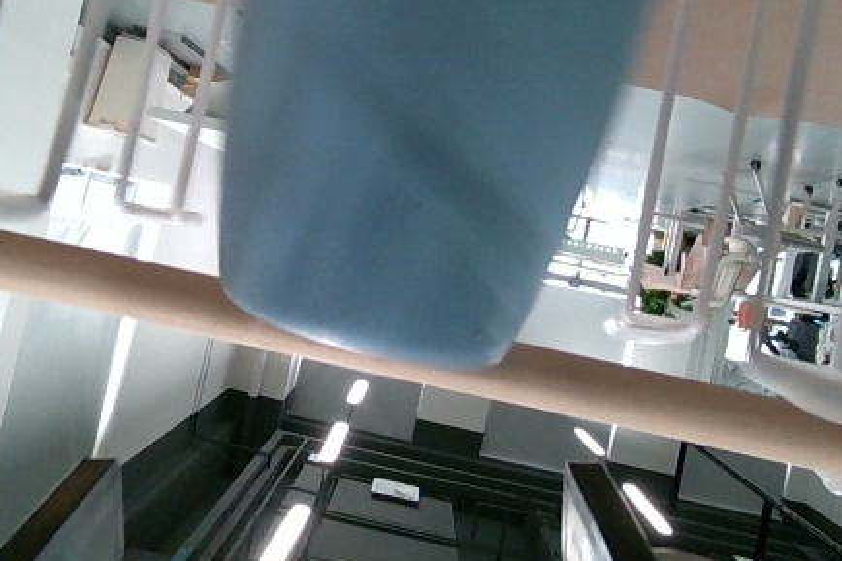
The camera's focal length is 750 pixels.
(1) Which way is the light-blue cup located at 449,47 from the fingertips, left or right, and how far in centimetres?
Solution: 1.8 centimeters right
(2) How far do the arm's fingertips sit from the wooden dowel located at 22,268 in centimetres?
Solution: 8.4 centimeters
